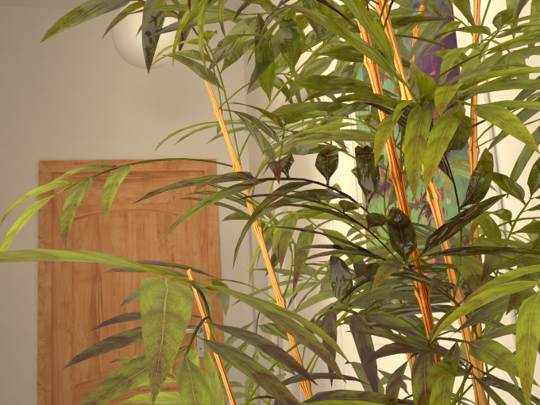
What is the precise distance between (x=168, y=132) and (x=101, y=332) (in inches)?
44.2

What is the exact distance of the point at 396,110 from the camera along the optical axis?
0.45 m

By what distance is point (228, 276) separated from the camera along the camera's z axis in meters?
3.80

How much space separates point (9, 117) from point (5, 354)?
1.22 m

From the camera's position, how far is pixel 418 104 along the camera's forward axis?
1.59 feet

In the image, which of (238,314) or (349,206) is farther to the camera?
(238,314)

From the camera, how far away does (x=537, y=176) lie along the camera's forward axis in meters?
0.55

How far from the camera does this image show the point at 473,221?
58 centimetres

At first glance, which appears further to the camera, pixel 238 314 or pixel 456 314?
pixel 238 314

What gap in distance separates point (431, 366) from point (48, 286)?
11.1 ft

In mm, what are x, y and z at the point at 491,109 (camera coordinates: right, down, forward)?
(146, -61, 459)

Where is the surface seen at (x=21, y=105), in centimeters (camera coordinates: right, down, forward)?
(-132, -52, 377)

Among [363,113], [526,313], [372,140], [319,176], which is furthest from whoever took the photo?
[319,176]

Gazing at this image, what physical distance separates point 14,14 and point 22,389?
1978mm

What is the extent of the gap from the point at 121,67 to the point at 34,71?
45cm

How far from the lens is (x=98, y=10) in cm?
77

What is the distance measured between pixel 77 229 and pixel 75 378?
76cm

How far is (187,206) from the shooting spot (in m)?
3.85

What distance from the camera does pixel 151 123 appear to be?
12.7 feet

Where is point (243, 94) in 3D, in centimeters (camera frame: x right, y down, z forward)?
(-15, -62, 401)

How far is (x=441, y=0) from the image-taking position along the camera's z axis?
4.66 ft

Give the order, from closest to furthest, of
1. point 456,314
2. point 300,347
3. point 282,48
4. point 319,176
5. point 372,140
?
point 456,314
point 372,140
point 282,48
point 319,176
point 300,347

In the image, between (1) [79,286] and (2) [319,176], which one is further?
(1) [79,286]
